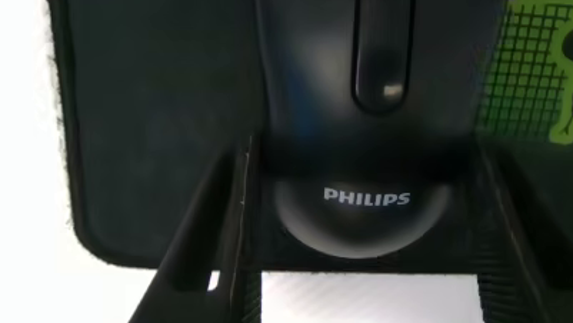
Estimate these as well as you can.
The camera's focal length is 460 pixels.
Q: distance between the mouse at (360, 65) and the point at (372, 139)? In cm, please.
1.7 cm.
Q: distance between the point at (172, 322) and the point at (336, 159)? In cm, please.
4.9 cm.
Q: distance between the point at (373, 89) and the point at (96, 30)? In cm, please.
8.4 cm.
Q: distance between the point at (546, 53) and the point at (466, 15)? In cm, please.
6.5 cm.
